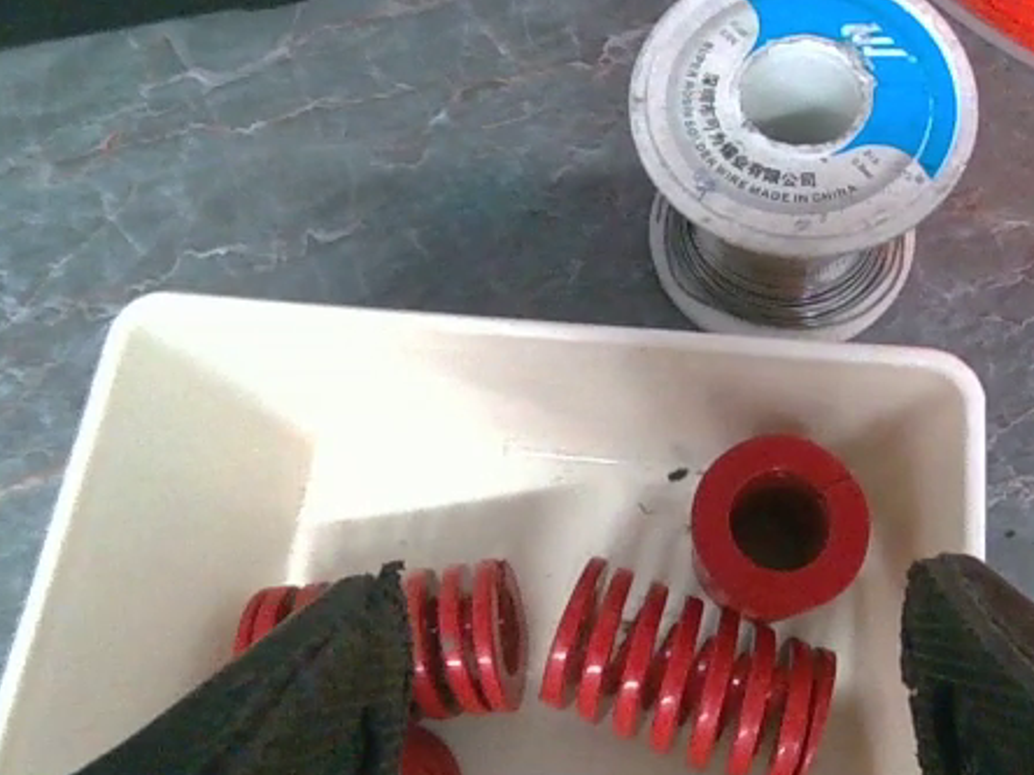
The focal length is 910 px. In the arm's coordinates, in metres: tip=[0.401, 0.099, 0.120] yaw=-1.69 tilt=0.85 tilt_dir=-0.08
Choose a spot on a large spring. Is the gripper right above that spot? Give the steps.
Large spring: at (762, 697)
Going straight down, the gripper lands at: (661, 638)
Offset right in the picture ≈ 0.017 m
Offset up in the picture ≈ -0.010 m
Picture right, in the arm's axes = (cos(yaw), sin(yaw)) = (cos(-1.69), sin(-1.69)) = (-0.119, -0.993)
Picture up, in the arm's axes = (-sin(yaw), cos(yaw)) = (0.993, -0.119)
Move = offset right × picture right + offset up × picture up = 0.017 × (-0.119, -0.993) + (-0.010) × (0.993, -0.119) = (-0.012, -0.016) m
Goal = tip + move = (0.401, 0.099) + (-0.012, -0.016) = (0.389, 0.083) m
Length of the move = √((-0.012)² + (-0.016)²) = 0.02000 m
Lined up (within 0.02 m)? 0.02000 ≥ 0.02, so no
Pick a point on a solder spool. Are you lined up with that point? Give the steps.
Solder spool: at (804, 96)
Going straight down, the gripper lands at: (661, 638)
Offset right in the picture ≈ 0.029 m
Offset up in the picture ≈ 0.095 m
Picture right, in the arm's axes = (cos(yaw), sin(yaw)) = (cos(-1.69), sin(-1.69)) = (-0.119, -0.993)
Picture up, in the arm's axes = (-sin(yaw), cos(yaw)) = (0.993, -0.119)
Move = offset right × picture right + offset up × picture up = 0.029 × (-0.119, -0.993) + 0.095 × (0.993, -0.119) = (0.091, -0.040) m
Goal = tip + move = (0.401, 0.099) + (0.091, -0.040) = (0.492, 0.059) m
Length of the move = √(0.091² + (-0.040)²) = 0.099 m
Lined up (within 0.02 m)? 0.099 ≥ 0.02, so no
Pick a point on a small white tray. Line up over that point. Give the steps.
Small white tray: at (266, 445)
Going straight down, the gripper lands at: (661, 638)
Offset right in the picture ≈ -0.084 m
Offset up in the picture ≈ 0.039 m
Picture right, in the arm's axes = (cos(yaw), sin(yaw)) = (cos(-1.69), sin(-1.69)) = (-0.119, -0.993)
Picture up, in the arm's axes = (-sin(yaw), cos(yaw)) = (0.993, -0.119)
Move = offset right × picture right + offset up × picture up = -0.084 × (-0.119, -0.993) + 0.039 × (0.993, -0.119) = (0.049, 0.079) m
Goal = tip + move = (0.401, 0.099) + (0.049, 0.079) = (0.450, 0.178) m
Length of the move = √(0.049² + 0.079²) = 0.093 m
Already lined up (within 0.02 m)? 0.093 ≥ 0.02, so no
